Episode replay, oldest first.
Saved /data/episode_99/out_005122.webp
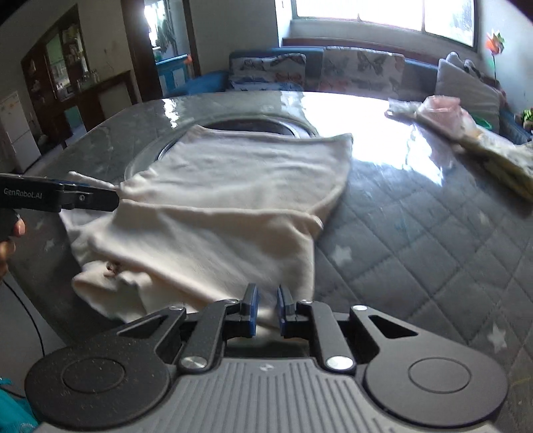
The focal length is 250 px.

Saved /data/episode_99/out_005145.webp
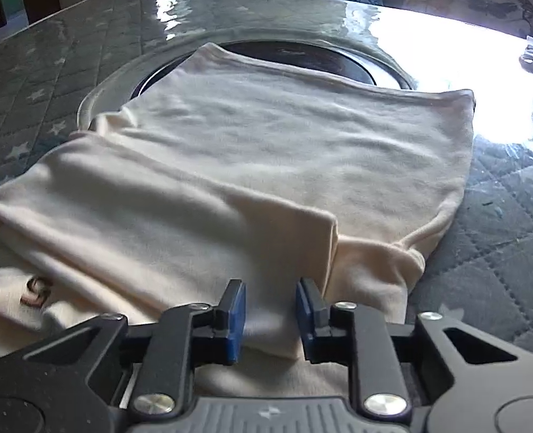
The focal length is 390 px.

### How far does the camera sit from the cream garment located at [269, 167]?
26.2 centimeters

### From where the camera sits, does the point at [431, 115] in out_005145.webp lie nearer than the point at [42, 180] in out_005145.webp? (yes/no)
no

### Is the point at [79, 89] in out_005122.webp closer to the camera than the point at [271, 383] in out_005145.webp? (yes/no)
no

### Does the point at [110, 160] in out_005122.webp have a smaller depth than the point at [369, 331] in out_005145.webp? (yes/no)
no

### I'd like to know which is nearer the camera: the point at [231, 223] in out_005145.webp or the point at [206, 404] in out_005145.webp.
the point at [206, 404] in out_005145.webp

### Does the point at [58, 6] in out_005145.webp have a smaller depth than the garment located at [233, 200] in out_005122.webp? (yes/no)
no

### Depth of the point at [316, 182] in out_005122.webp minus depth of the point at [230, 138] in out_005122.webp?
-11.9 centimeters

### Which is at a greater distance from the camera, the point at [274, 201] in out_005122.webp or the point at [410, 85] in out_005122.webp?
the point at [410, 85] in out_005122.webp

